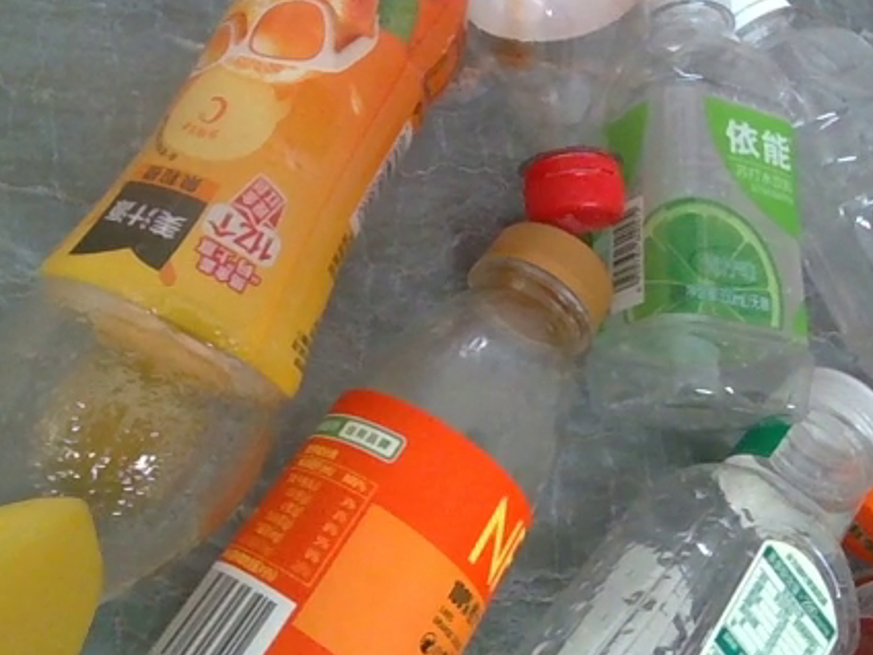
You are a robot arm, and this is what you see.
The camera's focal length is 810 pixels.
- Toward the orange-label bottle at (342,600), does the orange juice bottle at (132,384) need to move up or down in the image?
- down
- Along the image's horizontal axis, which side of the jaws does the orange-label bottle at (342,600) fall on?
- left
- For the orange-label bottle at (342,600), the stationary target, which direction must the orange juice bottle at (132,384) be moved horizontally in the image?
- right
